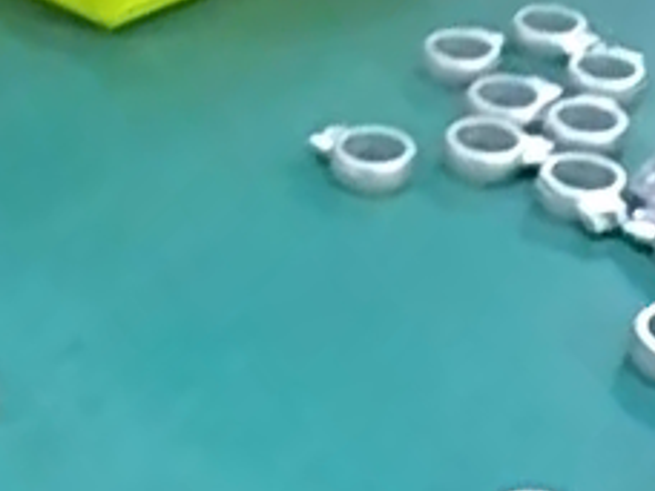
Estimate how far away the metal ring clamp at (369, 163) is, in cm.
51.0
